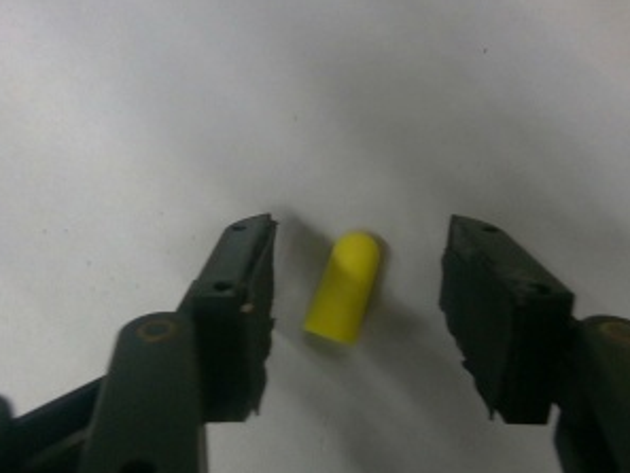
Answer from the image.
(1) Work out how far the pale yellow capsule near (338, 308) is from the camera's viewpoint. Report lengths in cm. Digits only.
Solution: 10.0
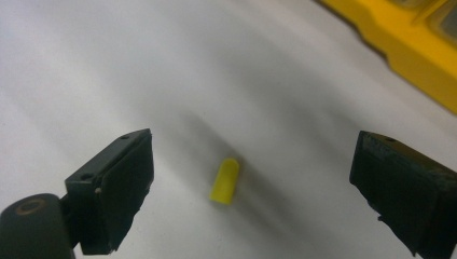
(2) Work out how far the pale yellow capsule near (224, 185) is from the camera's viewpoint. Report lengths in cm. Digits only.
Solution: 12.7
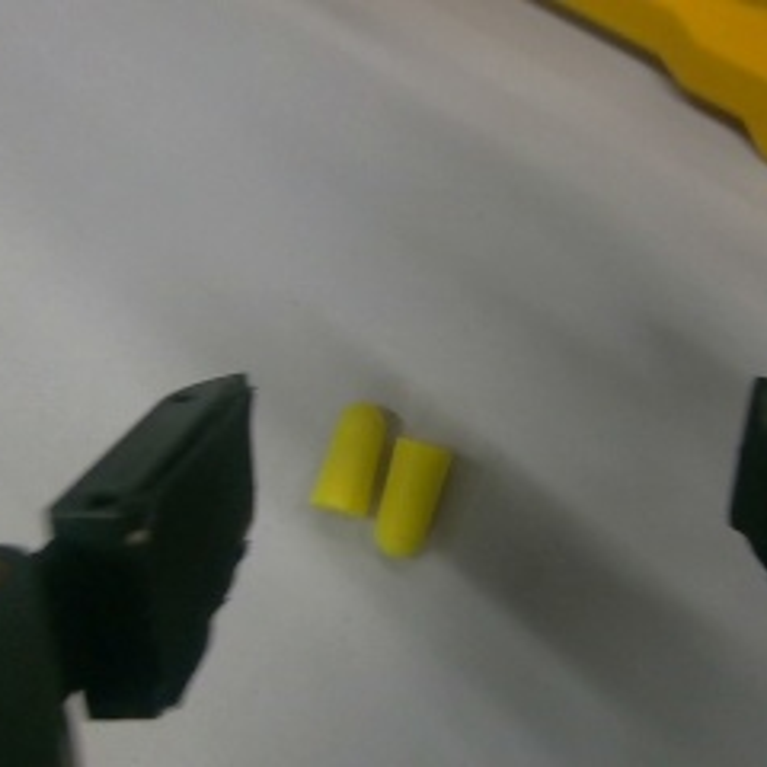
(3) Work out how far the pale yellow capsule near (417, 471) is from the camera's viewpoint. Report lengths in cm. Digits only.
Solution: 14.4
